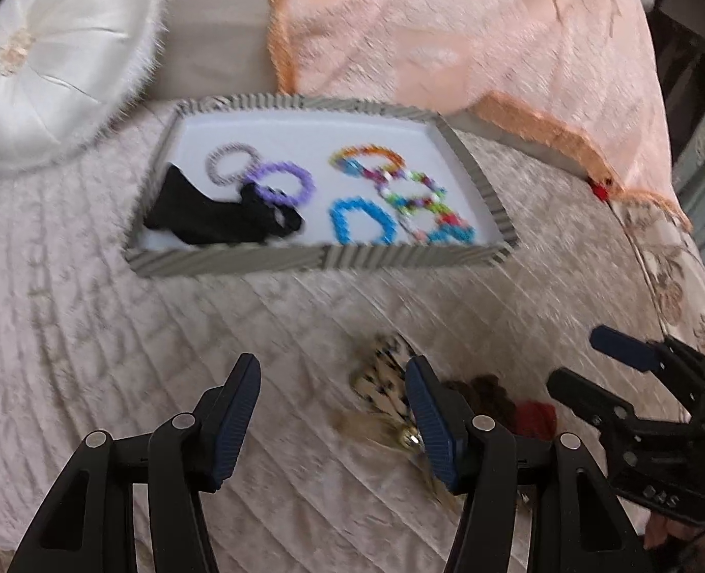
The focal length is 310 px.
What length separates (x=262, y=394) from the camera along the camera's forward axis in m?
0.182

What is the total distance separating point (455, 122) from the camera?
417 millimetres

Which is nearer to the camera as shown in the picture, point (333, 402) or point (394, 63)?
point (333, 402)

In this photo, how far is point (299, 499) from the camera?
5.88 inches

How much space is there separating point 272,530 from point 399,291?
7.59 inches

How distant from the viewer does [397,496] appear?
16.0 centimetres

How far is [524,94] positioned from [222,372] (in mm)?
505

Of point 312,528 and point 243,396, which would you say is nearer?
point 243,396

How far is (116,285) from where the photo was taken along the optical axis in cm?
19.7

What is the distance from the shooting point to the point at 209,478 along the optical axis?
6.0 cm

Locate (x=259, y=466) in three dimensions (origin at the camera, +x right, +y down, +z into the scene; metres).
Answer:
(-0.052, 0.105, 0.156)

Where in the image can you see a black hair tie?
[213,214]

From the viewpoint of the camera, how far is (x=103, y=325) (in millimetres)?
178

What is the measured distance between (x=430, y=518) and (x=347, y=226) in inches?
9.14

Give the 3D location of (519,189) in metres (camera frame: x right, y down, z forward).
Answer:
(0.233, -0.133, 0.376)

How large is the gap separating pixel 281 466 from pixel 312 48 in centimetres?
45.2

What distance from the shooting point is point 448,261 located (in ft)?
0.859

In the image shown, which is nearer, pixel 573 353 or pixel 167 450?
pixel 167 450

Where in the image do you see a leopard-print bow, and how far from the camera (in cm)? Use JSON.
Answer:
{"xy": [382, 376], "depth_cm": 18.9}

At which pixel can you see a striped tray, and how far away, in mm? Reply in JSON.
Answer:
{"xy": [315, 260], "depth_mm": 226}
